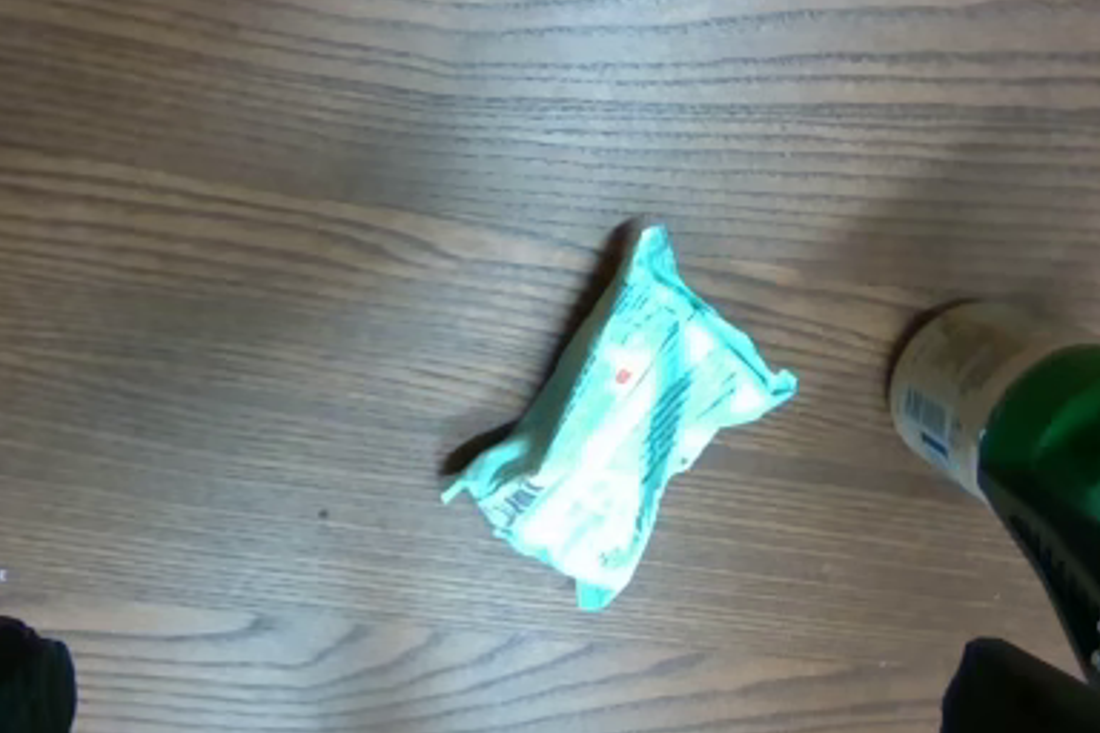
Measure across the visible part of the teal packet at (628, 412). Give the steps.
Real span ≈ 11.3 cm
Edges: (520, 553), (711, 306)
Span in pixels = √((711 − 520)² + (553 − 306)²) = 312 px
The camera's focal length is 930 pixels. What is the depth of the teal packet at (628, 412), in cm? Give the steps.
Depth = focal length × real span ÷ span in pixels = 930 × 11.3 ÷ 312 = 33.7 cm
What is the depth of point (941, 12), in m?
0.322
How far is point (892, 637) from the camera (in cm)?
39.8
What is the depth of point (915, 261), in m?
0.349
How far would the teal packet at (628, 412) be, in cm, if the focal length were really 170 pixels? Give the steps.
Depth = focal length × real span ÷ span in pixels = 170 × 11.3 ÷ 312 = 6.2 cm
